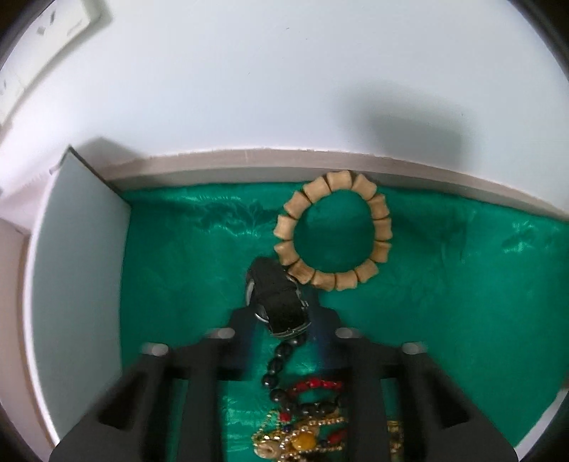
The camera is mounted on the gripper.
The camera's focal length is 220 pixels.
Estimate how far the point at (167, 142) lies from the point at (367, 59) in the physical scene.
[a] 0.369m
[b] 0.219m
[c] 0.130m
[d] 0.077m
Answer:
[c]
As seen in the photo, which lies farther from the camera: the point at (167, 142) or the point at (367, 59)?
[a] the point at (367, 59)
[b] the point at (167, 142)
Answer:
[b]
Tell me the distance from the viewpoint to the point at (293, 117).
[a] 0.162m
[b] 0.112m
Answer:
[b]
